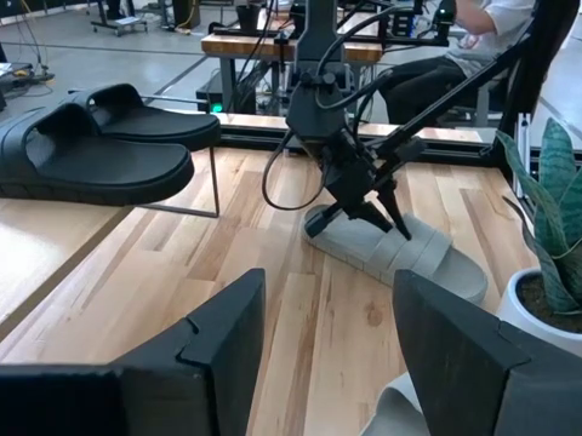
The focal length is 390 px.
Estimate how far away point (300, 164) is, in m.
0.765
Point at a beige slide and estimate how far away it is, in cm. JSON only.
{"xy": [377, 252], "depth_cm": 48.3}
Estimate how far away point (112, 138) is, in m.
0.423
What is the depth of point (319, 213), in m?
0.558
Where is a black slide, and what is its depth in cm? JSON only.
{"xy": [35, 158], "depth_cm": 37.0}
